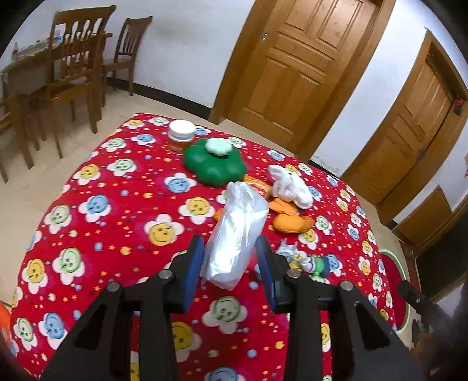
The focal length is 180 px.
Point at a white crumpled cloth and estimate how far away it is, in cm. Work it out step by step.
Pixel: (288, 186)
Edges: (284, 200), (295, 173)
Apparent size = √((295 - 284)² + (200 - 173)²) = 29 px
Physical size ≈ 4.2 cm
Distance from the camera = focal length · physical size / apparent size = 180 · 4.2 / 29 = 26.1 cm
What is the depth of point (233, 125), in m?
1.661
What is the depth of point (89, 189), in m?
0.169
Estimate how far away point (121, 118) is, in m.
1.210
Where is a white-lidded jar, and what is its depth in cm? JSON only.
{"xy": [181, 136], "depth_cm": 24.4}
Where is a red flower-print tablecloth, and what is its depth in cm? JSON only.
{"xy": [96, 234], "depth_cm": 14.2}
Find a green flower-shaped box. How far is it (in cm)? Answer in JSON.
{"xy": [215, 166], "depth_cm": 24.0}
